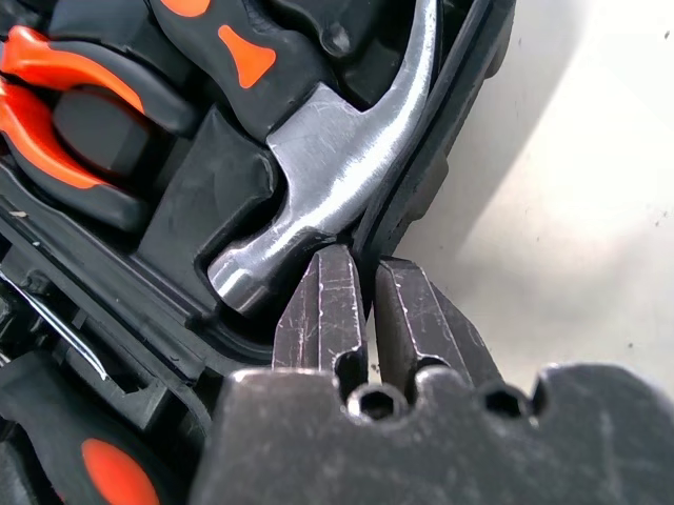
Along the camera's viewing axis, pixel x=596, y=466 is 3.7 centimeters out.
